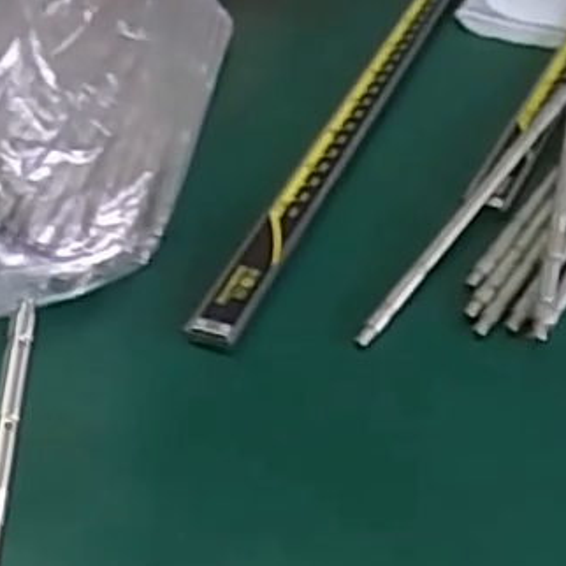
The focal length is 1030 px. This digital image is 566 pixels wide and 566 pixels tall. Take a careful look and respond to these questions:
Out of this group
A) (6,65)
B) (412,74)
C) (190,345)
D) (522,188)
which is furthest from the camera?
(412,74)

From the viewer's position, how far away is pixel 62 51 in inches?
11.88

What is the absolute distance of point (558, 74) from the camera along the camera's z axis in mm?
427

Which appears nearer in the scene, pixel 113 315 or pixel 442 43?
pixel 113 315

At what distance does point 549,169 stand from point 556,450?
11.9cm

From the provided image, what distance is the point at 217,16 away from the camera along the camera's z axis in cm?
44.3

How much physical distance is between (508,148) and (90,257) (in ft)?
0.535

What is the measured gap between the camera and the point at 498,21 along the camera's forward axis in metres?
0.465

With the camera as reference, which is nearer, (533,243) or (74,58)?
(74,58)

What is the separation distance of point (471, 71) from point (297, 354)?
192 millimetres

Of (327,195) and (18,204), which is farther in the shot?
(327,195)

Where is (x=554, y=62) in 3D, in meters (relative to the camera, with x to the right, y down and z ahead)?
(0.118, -0.095, 0.436)

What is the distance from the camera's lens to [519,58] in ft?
1.484

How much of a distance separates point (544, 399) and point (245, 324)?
9.5cm

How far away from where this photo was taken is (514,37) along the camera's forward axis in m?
0.458

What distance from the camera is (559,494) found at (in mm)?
306

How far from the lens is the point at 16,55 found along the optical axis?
0.291 m

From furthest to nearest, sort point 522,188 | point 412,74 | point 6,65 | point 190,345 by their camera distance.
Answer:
point 412,74 → point 522,188 → point 190,345 → point 6,65

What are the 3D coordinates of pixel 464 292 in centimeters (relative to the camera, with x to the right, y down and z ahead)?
(6.0, 0.3, 33.7)

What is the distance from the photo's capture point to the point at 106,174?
324 millimetres

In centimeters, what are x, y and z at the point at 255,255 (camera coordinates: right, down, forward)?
(-0.9, -0.9, 34.4)

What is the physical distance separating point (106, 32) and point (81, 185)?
0.048 metres

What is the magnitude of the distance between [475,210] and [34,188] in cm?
15.3
